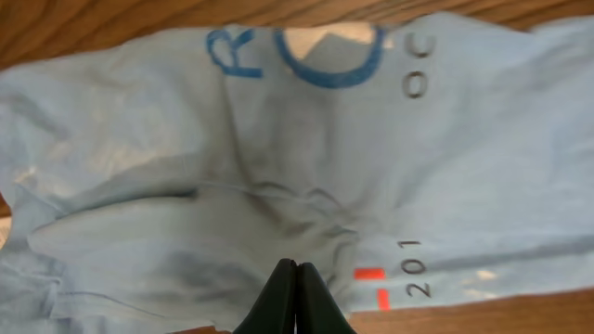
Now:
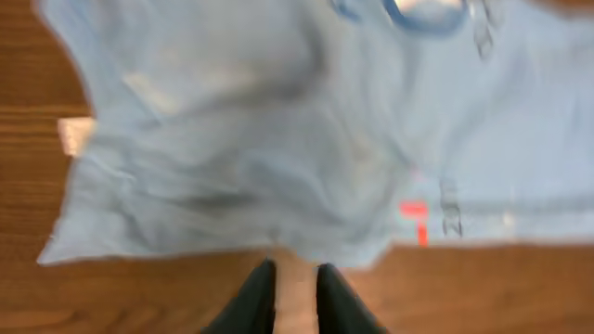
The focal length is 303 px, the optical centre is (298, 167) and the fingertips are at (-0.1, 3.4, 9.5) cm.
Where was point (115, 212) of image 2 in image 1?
[45, 319]
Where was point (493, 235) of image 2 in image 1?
[468, 294]
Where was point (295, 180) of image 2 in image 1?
[226, 266]
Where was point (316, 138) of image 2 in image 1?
[239, 220]
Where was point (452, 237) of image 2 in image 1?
[419, 302]
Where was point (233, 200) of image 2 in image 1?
[169, 294]
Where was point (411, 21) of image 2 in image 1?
[316, 67]
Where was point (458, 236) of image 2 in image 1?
[425, 297]
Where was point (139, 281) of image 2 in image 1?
out of view
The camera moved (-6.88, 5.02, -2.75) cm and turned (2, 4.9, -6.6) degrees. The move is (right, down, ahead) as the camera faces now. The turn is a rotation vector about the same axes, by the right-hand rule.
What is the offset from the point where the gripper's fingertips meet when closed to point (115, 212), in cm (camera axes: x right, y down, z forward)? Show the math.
Match in image 1: (45, 319)
Lens distortion: small
With the camera's turn undone = (45, 319) rotated by (-2, -4.9, 6.6) degrees = (-26, 311)
Parallax in x = -26 - 115 = -141 px
Pixels from centre = -26 - 298 = -324 px
Depth = (focal length * move right - pixels from centre * move ahead) / parallax = (303 * (-6.88) - (-324) * (-2.75)) / (-141) = (-2084.64 - 891) / (-141) = -2975.64 / (-141) = 21.1 cm
Right of the camera ~ -12.9 cm
Down from the camera ~ 3.2 cm
Offset = (right, down, depth) - fingertips = (-12.9, 3.2, 21.1) - (-0.1, 3.4, 9.5) = (-12.8, -0.2, 11.6) cm
Would closing now pinch that exact spot? no
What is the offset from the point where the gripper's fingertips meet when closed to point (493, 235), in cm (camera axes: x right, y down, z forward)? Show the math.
Match in image 1: (468, 294)
Lens distortion: small
With the camera's turn undone = (468, 294) rotated by (-2, -4.9, 6.6) degrees = (422, 318)
Parallax in y = 318 - 235 = 83 px
Pixels from centre = 318 - 167 = 151 px
Depth = (focal length * move down - pixels from centre * move ahead) / parallax = (303 * 5.02 - 151 * (-2.75)) / 83 = (1521.06 - (-415.25)) / 83 = 1936.31 / 83 = 23.3 cm
Right of the camera ~ 15.2 cm
Down from the camera ~ 5.3 cm
Offset = (right, down, depth) - fingertips = (15.2, 5.3, 23.3) - (-0.1, 3.4, 9.5) = (15.3, 1.9, 13.8) cm
Would closing now pinch that exact spot? no
